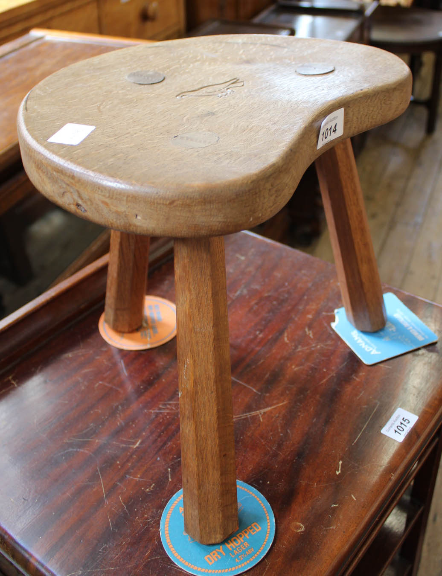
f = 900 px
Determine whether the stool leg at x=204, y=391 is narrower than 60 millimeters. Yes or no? yes
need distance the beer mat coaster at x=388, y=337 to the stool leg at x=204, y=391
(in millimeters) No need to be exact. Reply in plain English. Straight line: 337 millimeters.
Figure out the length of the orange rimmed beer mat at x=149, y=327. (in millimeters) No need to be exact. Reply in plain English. About 87 millimeters.
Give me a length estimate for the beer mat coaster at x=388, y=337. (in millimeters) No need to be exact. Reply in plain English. around 107 millimeters
